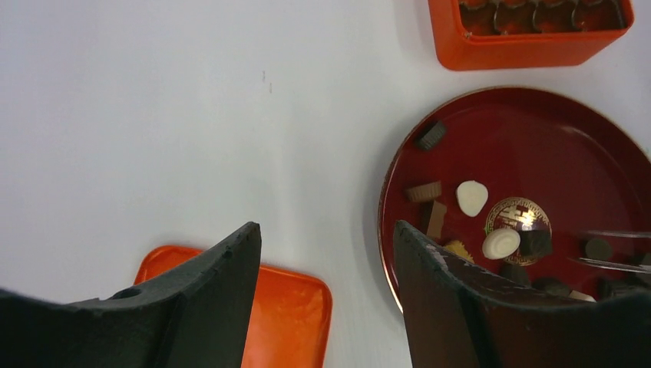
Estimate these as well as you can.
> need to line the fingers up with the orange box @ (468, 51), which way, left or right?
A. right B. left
A
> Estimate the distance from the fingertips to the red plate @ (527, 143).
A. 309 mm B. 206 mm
A
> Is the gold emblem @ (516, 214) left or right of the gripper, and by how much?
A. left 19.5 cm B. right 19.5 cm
B
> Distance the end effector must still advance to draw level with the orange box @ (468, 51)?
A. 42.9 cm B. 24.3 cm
B
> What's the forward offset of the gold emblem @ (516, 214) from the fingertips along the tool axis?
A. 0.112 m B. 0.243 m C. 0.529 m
A
